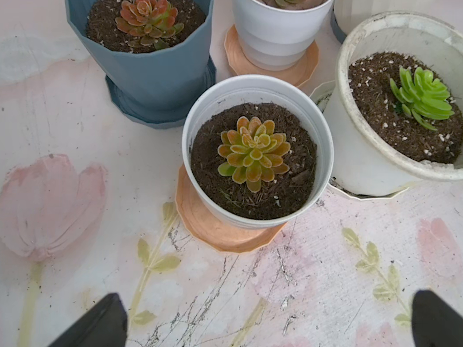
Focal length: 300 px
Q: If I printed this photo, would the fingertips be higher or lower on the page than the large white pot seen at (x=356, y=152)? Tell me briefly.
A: The fingertips are lower in the photo.
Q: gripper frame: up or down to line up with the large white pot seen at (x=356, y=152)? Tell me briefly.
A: Move down.
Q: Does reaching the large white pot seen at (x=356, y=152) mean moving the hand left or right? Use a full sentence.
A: Relative to my fingers, the large white pot seen at (x=356, y=152) is on my right.
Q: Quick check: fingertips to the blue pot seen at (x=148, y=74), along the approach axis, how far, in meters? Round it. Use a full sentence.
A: Looking down the gripper's axis, the fingertips are behind the blue pot seen at (x=148, y=74) by 0.22 meters.
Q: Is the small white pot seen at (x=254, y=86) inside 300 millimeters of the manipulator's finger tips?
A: yes
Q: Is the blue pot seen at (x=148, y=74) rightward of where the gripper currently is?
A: no
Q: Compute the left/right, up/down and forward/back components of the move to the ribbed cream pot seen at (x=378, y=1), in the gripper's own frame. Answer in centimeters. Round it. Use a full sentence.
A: Go 14 centimeters to the right, 7 centimeters up and 34 centimeters forward.
